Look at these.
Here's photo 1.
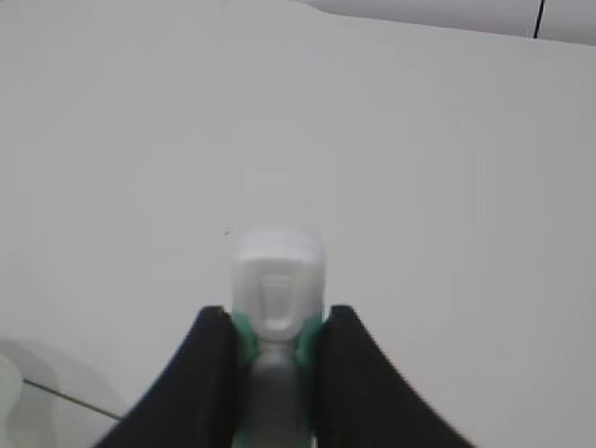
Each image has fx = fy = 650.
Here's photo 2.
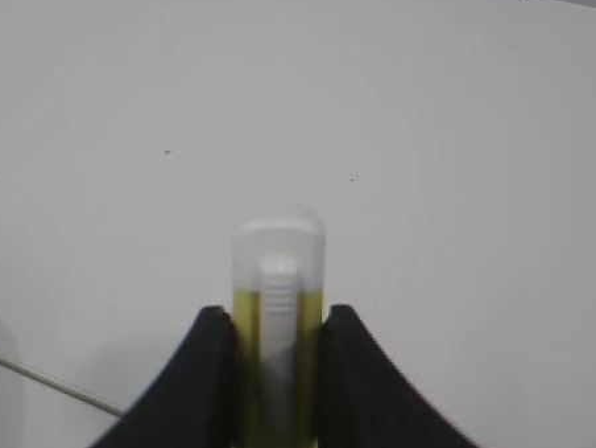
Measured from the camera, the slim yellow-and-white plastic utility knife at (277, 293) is 11.1 cm away.
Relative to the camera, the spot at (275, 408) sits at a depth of 11.5 cm.
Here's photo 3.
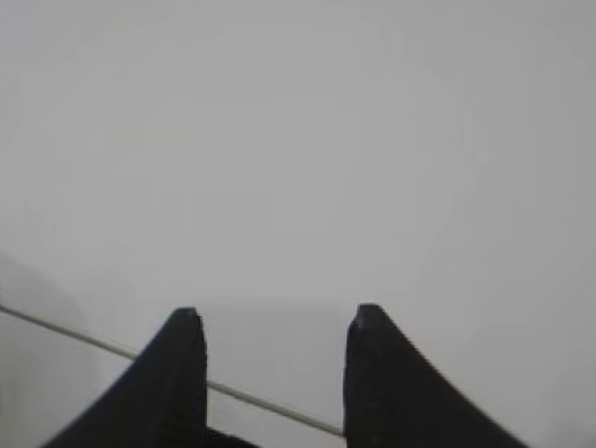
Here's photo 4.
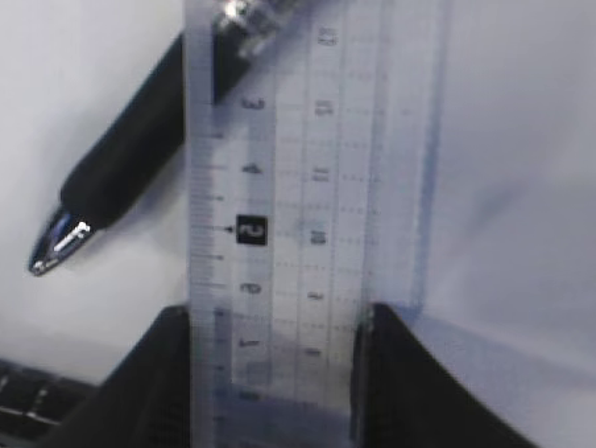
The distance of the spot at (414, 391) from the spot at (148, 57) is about 6.4 cm.
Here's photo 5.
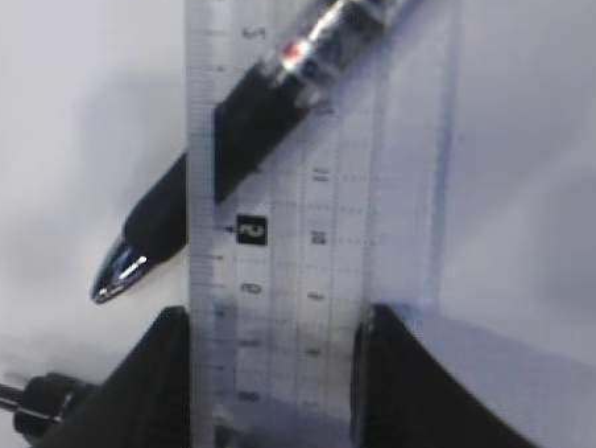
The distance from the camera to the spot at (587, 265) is 11.2 cm.
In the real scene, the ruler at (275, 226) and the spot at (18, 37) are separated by 5.6 cm, point to point.
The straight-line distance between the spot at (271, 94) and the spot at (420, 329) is 5.1 cm.
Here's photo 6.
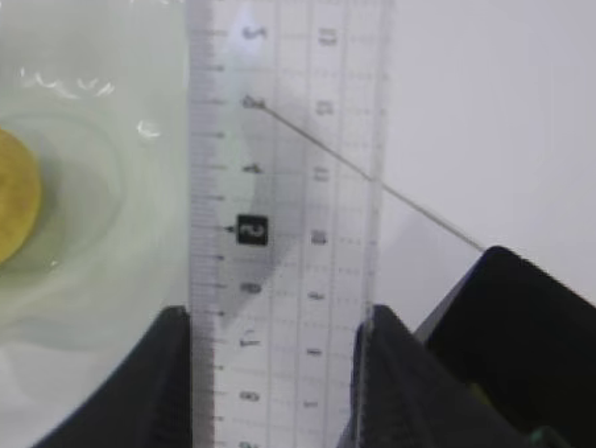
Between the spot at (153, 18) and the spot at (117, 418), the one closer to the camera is the spot at (117, 418).
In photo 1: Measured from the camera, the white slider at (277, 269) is 10.8 cm away.
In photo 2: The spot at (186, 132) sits 42.2 cm from the camera.
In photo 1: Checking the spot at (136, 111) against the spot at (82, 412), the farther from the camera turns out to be the spot at (136, 111).
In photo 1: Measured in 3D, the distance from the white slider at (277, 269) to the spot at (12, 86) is 68.0 cm.
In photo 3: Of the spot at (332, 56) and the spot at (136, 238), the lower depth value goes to the spot at (136, 238).
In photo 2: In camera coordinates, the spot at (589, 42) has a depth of 57.0 cm.
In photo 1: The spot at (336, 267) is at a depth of 46.1 cm.
